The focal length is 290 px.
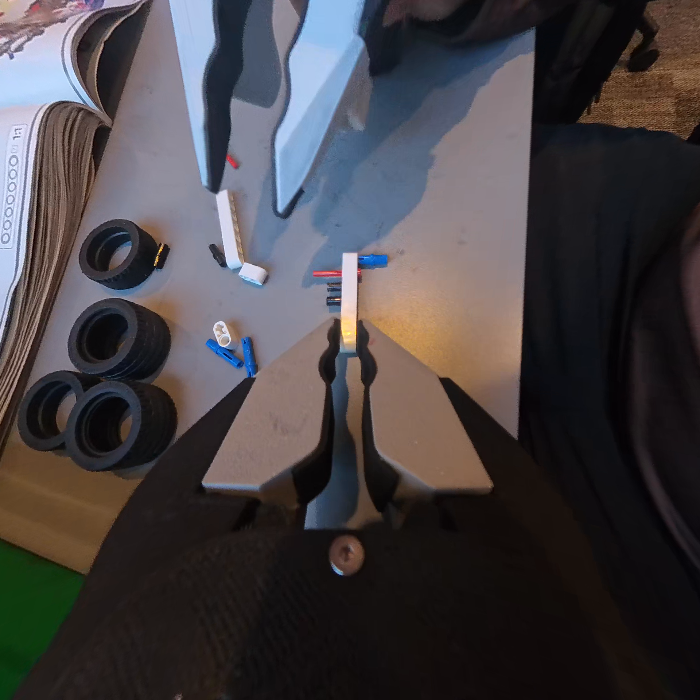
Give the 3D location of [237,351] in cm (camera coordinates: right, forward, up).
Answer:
(-6.2, 16.3, -0.1)

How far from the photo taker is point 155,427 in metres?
0.14

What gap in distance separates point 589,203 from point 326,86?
23.8 cm

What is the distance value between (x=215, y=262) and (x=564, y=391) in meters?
0.27

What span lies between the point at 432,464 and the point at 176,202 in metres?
0.22

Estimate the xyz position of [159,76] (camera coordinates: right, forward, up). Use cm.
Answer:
(-14.9, 23.0, 21.4)

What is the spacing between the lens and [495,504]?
0.06 meters

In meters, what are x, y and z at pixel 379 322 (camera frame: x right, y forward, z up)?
(0.016, 0.154, 0.015)

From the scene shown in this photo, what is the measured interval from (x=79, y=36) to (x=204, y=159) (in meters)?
0.20

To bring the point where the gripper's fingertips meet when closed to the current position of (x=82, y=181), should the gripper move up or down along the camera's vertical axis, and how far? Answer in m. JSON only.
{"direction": "up", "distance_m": 0.103}

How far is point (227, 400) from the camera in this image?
0.283 feet

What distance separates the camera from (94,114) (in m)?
0.21

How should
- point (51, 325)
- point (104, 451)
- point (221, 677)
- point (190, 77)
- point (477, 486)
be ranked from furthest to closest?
point (51, 325)
point (104, 451)
point (190, 77)
point (477, 486)
point (221, 677)

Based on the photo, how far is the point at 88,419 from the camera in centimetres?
14.6

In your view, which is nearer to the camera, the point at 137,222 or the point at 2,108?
the point at 137,222

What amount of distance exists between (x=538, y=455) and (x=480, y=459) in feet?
0.67

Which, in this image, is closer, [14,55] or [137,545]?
[137,545]

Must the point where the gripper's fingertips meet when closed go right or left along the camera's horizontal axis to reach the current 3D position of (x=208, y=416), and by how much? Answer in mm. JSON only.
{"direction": "left", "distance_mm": 39}

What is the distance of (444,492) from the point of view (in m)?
0.06

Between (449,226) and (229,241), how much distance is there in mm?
126

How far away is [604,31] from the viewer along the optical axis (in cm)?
57.3

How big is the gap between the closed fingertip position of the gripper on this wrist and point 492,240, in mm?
86

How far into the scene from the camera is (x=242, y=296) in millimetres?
171

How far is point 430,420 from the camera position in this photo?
80 mm

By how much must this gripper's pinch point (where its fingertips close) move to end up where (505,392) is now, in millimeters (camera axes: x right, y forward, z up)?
(72, -17, -35)

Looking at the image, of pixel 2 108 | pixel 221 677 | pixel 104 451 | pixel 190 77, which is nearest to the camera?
pixel 221 677
